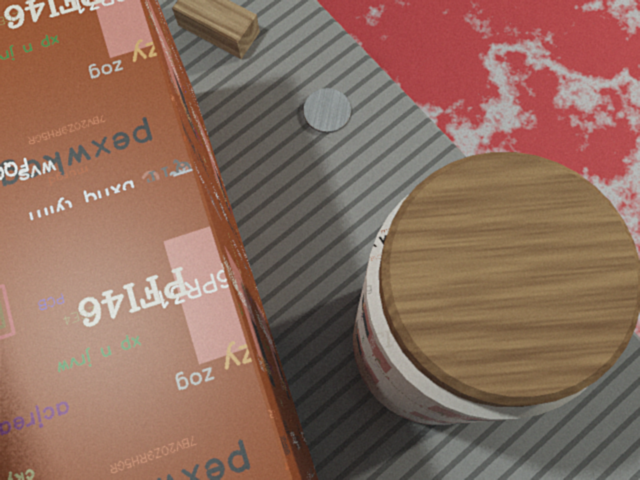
which is nearer, the block at (218, 23) or the jar at (495, 292)
[a] the block
[b] the jar
Answer:
b
How far back from the lens is pixel (169, 393)?
[a] 16.0cm
[b] 7.6cm
Answer:
a
Determine the distance from pixel (553, 155) to the jar at (495, 292).
[a] 546.8cm
[b] 296.8cm
[c] 161.2cm
[d] 87.5cm
Answer:
d
What's the z-distance of the coin at (327, 110) from the camera?
[a] 22.3cm
[b] 34.9cm
Answer:
b
How big is the depth gap between pixel (315, 51) and pixel (42, 159)?
[a] 18.4cm
[b] 9.2cm
Answer:
a
